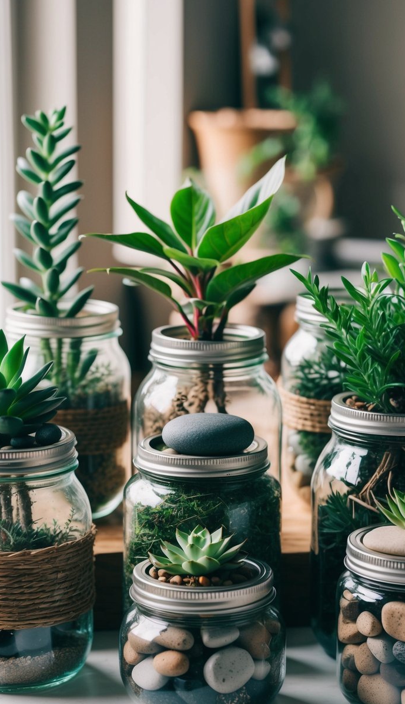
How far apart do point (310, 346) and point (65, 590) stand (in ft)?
1.15

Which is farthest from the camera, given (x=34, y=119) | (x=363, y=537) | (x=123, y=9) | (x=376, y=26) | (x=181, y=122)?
(x=376, y=26)

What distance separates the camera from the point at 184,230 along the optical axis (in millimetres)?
841

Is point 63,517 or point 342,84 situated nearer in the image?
point 63,517

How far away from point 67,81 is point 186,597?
110cm

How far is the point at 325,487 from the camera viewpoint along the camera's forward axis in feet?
2.48

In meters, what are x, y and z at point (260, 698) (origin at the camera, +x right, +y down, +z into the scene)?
(0.04, 0.25, 0.65)

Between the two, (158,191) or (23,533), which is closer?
(23,533)

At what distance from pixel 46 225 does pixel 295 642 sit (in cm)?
46

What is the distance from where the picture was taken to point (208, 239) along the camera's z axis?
788mm

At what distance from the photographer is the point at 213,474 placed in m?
0.68

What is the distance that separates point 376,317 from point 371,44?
3072 millimetres

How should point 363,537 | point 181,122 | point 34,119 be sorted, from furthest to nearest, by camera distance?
point 181,122
point 34,119
point 363,537

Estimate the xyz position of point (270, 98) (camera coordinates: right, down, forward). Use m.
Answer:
(0.23, -0.84, 3.00)

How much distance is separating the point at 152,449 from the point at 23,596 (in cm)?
15

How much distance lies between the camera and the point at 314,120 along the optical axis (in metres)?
2.89

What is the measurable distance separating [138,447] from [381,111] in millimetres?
3108

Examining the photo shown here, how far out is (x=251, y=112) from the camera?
2.60 meters

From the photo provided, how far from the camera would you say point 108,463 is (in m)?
0.90

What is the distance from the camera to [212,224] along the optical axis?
84 centimetres

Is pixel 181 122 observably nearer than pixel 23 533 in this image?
No

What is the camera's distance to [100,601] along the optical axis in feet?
2.72

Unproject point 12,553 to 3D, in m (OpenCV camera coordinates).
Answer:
(-0.14, 0.15, 0.68)
